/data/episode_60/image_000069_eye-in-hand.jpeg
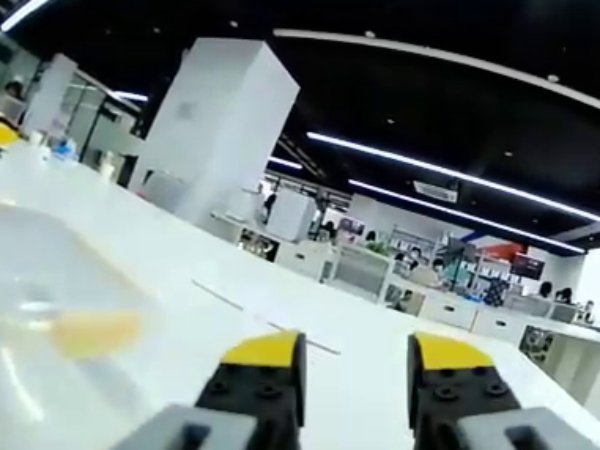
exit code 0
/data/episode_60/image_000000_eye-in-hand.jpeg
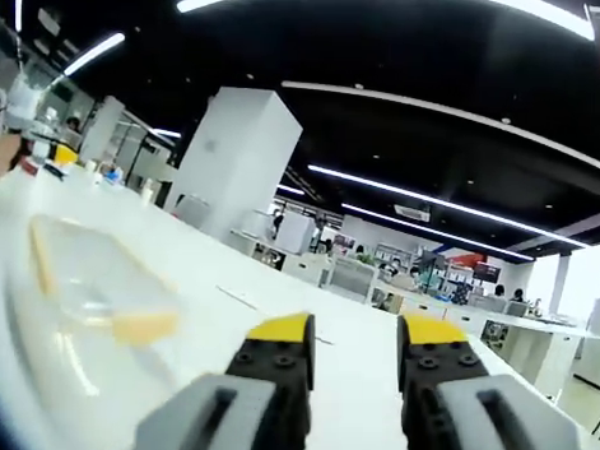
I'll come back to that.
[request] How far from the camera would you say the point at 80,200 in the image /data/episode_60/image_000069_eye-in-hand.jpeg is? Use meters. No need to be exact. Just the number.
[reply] 0.8
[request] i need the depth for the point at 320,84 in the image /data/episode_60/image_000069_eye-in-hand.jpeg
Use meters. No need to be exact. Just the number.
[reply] 3.8
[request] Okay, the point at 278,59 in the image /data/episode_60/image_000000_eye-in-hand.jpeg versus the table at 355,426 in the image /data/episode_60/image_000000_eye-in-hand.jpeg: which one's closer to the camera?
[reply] table at 355,426 in the image /data/episode_60/image_000000_eye-in-hand.jpeg
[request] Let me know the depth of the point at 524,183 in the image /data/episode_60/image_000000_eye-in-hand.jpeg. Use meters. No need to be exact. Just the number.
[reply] 2.8
